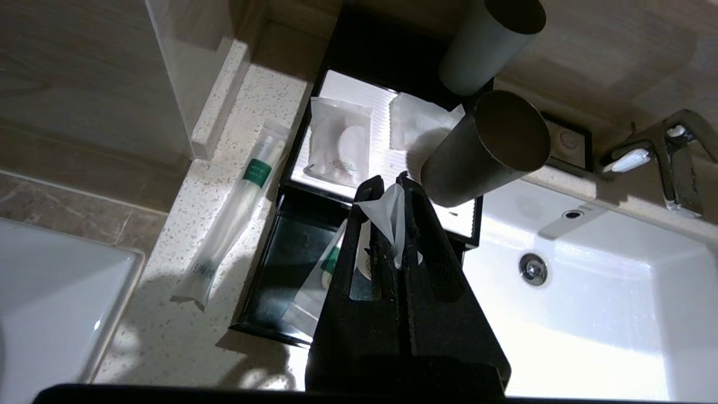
From the camera, how far is the spot at x=505, y=266?
[1] 133.4 centimeters
[2] 30.8 centimeters
[3] 64.1 centimeters
[4] 14.8 centimeters
[3] 64.1 centimeters
Is the spot at x=691, y=142 in front of the spot at x=147, y=322, as seen from the camera?
[1] No
[2] Yes
[1] No
Order the spot at x=543, y=63 and the spot at x=643, y=319 by distance to the camera: which is closest?
[1] the spot at x=543, y=63
[2] the spot at x=643, y=319
[1] the spot at x=543, y=63
Check whether the spot at x=633, y=379 lies at a greater depth than the spot at x=452, y=42.
[1] No
[2] Yes
[2] Yes
What's the spatial distance between the spot at x=691, y=142 and the spot at x=147, y=322?
[1] 64.4 centimeters
[2] 105.0 centimeters
[1] 64.4 centimeters
How far would I have to move to get from the spot at x=633, y=379 to the spot at x=643, y=319 in a straight line?
[1] 16.9 centimeters
[2] 11.3 centimeters
[2] 11.3 centimeters
